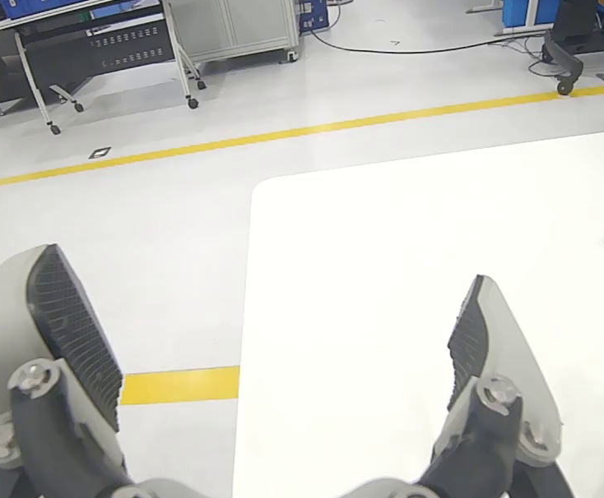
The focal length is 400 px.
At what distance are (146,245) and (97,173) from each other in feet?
2.755

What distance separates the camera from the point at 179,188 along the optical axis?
6.266 feet

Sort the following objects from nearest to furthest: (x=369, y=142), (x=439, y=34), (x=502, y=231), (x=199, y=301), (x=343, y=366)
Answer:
(x=343, y=366) → (x=502, y=231) → (x=199, y=301) → (x=369, y=142) → (x=439, y=34)

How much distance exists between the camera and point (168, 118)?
8.376 feet

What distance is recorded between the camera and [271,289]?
38.6 cm

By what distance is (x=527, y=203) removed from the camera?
1.391 feet

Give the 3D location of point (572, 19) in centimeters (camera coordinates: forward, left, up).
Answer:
(192.9, -132.3, 112.5)

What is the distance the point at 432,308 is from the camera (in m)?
0.347

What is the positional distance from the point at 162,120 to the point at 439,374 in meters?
2.637

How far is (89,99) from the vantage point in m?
3.113

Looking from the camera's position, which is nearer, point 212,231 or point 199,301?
point 199,301

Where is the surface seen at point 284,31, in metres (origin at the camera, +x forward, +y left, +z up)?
(2.856, 0.128, 1.571)

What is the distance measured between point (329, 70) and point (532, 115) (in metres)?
1.334

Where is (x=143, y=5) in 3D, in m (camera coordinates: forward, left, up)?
(2.504, 1.028, 1.587)

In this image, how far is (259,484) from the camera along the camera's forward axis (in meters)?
0.264

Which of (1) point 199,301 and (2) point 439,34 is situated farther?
(2) point 439,34

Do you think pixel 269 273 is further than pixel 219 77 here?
No

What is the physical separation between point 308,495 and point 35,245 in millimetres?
2001

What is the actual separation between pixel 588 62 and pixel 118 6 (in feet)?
9.405

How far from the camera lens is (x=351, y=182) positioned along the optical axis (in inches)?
19.36

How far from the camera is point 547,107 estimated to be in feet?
6.349

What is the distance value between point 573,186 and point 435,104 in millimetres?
1868

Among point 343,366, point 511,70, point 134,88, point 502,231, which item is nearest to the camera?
point 343,366
